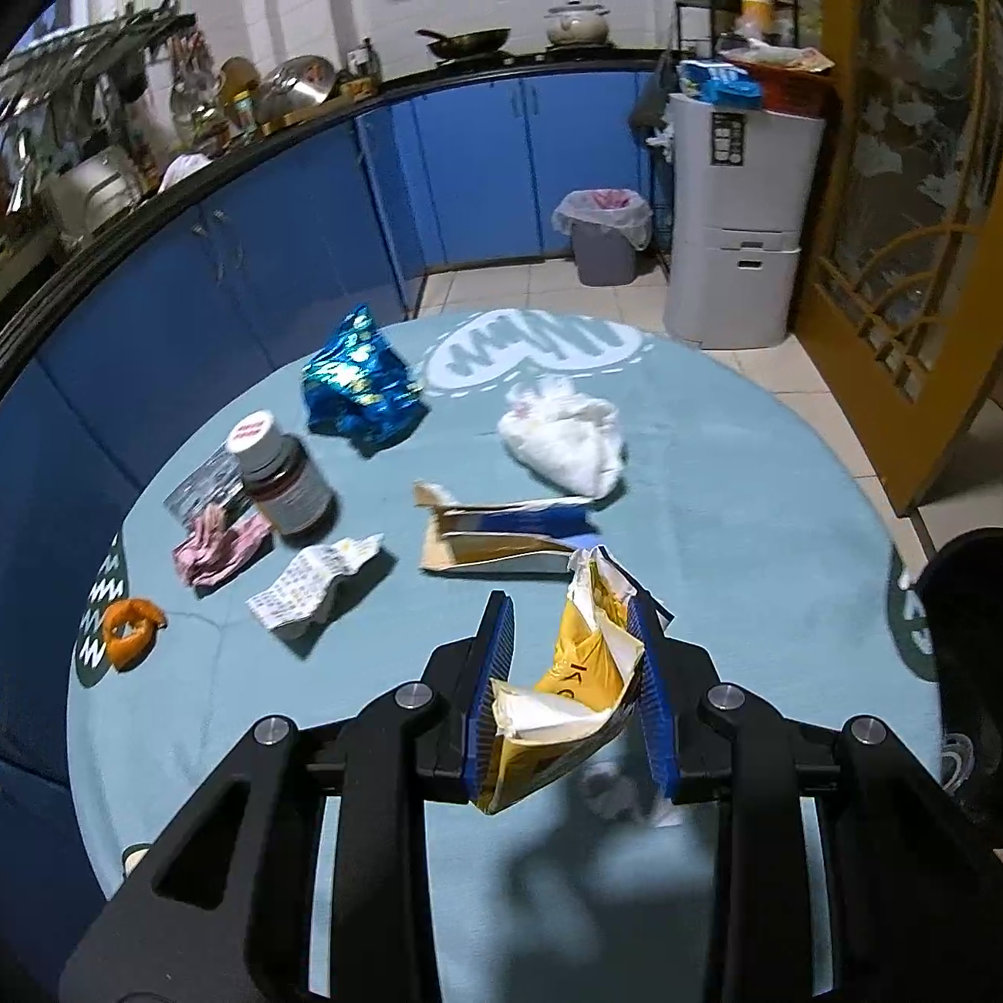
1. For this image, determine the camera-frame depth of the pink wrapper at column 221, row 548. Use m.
0.223 meters
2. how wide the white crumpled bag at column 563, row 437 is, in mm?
52 millimeters
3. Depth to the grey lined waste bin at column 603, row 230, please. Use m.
1.339 meters
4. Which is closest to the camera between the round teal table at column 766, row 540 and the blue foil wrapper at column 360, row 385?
The round teal table
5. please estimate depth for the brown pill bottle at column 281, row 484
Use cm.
21.3 centimeters
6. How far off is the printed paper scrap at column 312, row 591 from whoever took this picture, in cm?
20.4 centimeters
